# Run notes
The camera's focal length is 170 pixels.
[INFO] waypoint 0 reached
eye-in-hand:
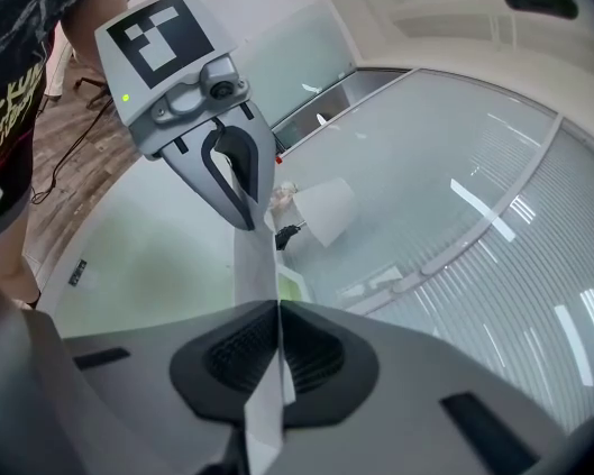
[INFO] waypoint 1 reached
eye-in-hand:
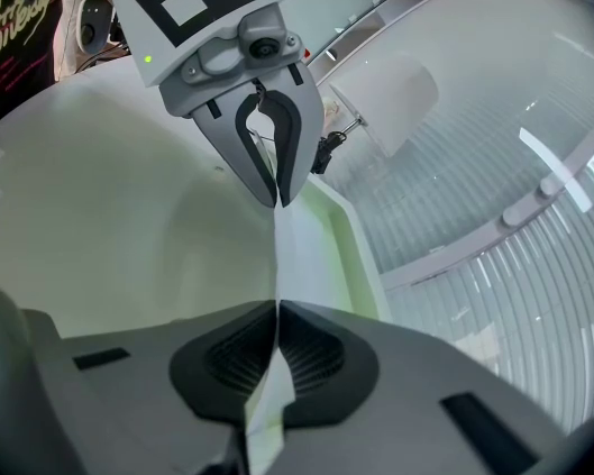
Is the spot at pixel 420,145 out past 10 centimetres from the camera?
yes
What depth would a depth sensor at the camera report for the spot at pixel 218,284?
Somewhere near 13.3 centimetres.
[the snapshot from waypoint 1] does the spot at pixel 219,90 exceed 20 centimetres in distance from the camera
no
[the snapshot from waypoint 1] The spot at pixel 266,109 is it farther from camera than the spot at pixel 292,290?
no
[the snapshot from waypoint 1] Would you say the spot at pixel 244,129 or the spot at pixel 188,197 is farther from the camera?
It's the spot at pixel 188,197.
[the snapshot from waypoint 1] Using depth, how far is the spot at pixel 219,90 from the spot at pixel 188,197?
Approximately 9.9 centimetres.
